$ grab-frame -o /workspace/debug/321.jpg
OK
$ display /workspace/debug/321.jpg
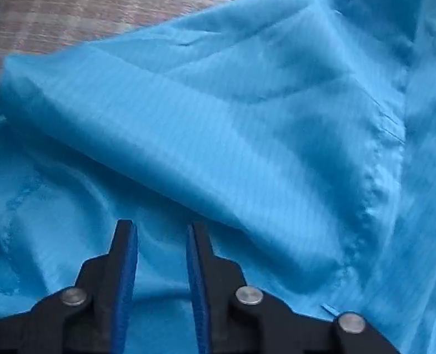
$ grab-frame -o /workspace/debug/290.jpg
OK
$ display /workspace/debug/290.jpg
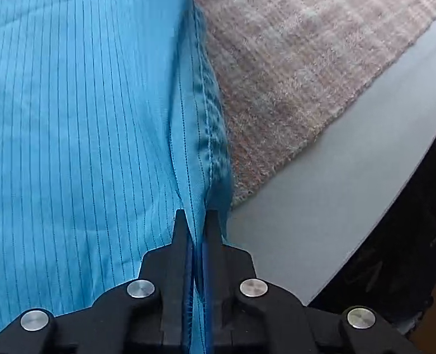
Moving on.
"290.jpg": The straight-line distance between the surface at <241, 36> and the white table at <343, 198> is five inches.
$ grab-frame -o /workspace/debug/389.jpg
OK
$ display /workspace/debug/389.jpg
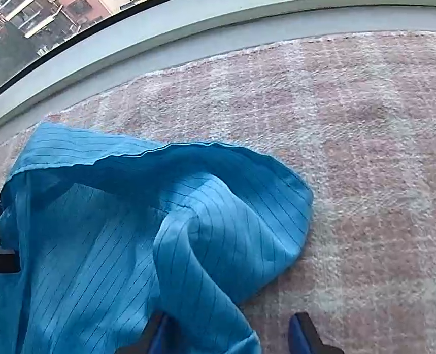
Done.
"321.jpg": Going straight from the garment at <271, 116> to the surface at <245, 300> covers six inches.
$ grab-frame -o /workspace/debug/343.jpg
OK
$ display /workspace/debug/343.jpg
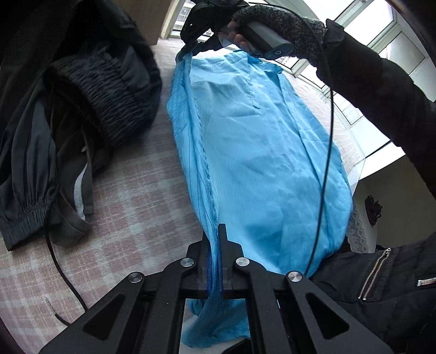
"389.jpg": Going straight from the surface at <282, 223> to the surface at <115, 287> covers three inches.
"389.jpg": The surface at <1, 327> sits six inches from the camera.
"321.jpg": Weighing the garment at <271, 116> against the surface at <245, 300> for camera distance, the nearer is the surface at <245, 300>.
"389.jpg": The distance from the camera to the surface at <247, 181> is five inches.
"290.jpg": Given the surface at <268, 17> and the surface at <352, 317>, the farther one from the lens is the surface at <268, 17>.
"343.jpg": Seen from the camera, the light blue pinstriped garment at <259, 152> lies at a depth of ten inches.
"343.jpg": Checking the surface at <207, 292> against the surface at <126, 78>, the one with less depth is the surface at <207, 292>.
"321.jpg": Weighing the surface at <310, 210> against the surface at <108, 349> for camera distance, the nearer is the surface at <108, 349>.
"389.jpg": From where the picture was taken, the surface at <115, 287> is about five inches away.
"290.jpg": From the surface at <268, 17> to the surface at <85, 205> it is seven inches.
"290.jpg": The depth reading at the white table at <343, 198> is eight inches.
